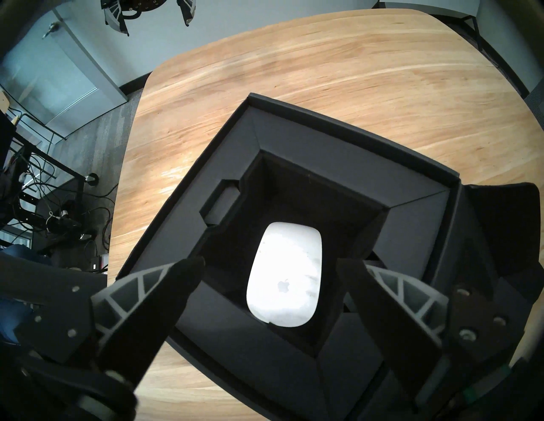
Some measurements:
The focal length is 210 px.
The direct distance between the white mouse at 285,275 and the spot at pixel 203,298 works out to 0.066 metres.
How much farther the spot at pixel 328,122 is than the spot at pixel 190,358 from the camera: 0.048 metres.
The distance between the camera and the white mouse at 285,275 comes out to 0.164 metres.
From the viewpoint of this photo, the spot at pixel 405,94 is 0.363 metres away.
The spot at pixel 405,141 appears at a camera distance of 0.328 metres.
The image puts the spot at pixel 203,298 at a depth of 0.152 metres.
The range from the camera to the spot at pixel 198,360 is 0.130 metres.
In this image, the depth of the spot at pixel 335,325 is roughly 0.134 metres.
